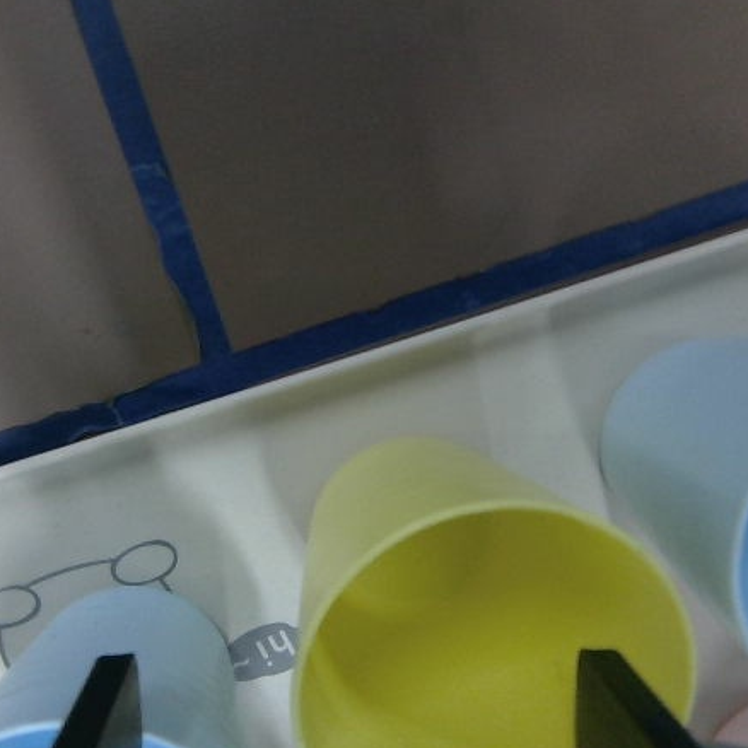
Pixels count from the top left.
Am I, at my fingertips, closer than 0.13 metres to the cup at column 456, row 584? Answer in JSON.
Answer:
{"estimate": true}
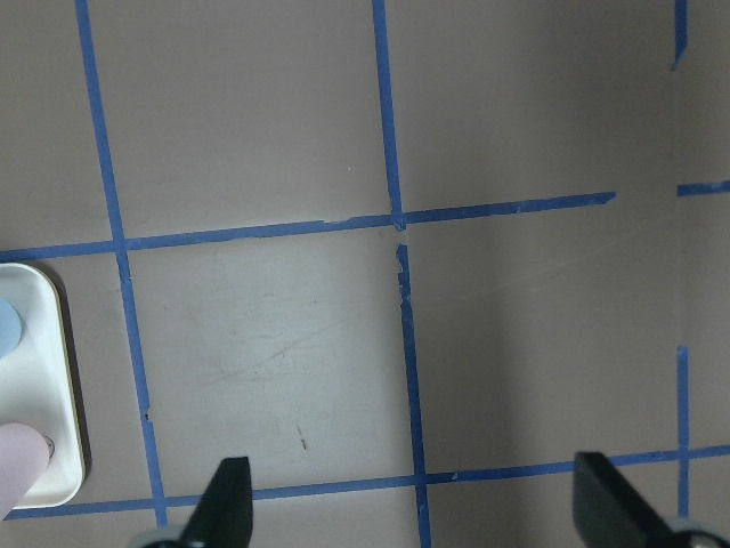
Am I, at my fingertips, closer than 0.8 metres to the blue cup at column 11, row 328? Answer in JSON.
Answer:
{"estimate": true}
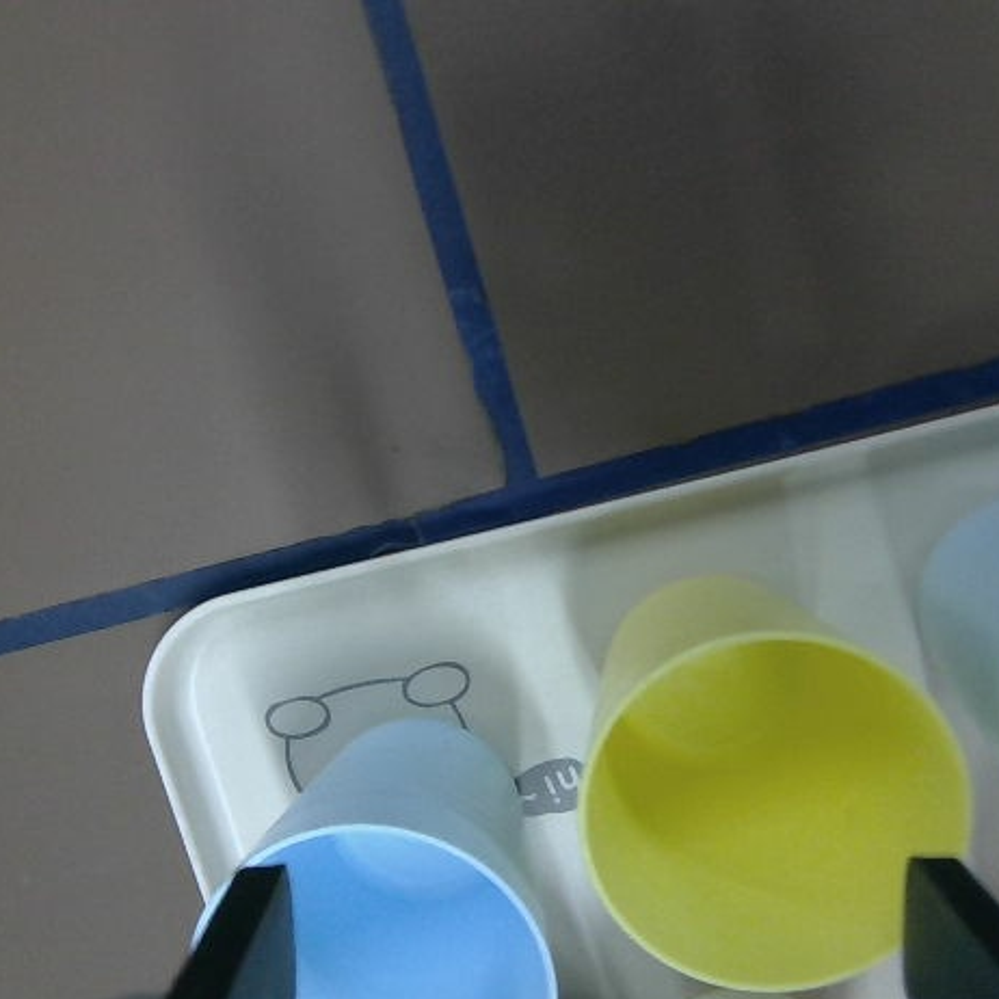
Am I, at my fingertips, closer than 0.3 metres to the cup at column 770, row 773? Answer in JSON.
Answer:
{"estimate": true}
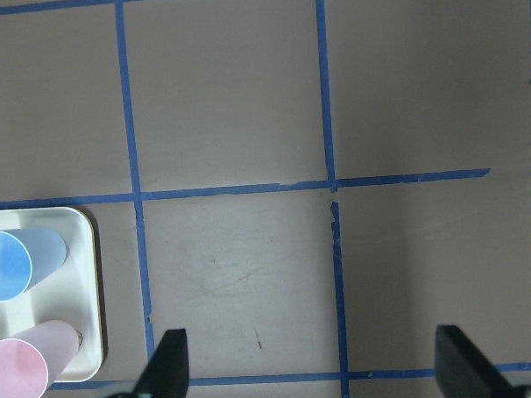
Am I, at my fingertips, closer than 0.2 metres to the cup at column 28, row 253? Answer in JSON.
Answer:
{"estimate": false}
